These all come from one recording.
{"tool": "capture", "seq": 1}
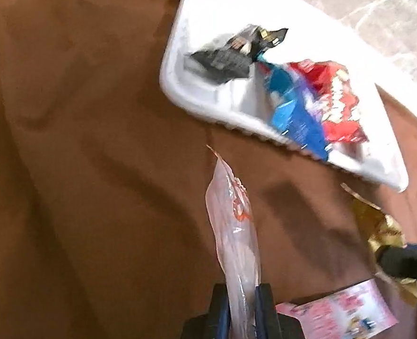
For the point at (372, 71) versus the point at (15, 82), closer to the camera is the point at (15, 82).
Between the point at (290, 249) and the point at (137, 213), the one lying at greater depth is the point at (290, 249).
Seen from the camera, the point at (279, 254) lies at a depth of 21.3 cm.
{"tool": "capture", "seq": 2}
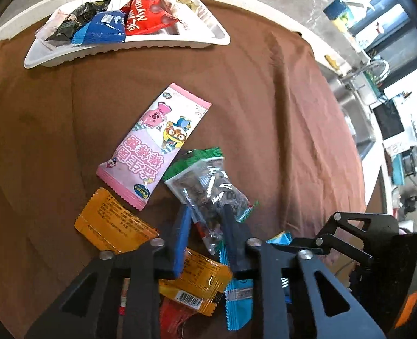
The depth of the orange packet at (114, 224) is 11.8 cm.
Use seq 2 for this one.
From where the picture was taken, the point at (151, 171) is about 14.4 cm away.
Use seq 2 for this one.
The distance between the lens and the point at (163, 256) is 7.0 cm.
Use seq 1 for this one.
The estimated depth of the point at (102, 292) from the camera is 15.0 cm.
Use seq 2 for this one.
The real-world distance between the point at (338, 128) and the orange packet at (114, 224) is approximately 48.8 cm.
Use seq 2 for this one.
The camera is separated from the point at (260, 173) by 19.4 cm.
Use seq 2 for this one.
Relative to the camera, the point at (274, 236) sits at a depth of 18.2 cm.
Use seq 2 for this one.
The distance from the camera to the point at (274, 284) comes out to 5.1 cm.
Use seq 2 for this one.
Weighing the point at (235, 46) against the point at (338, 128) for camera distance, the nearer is the point at (235, 46).
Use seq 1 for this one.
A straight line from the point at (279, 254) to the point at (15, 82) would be 24.3 cm long.
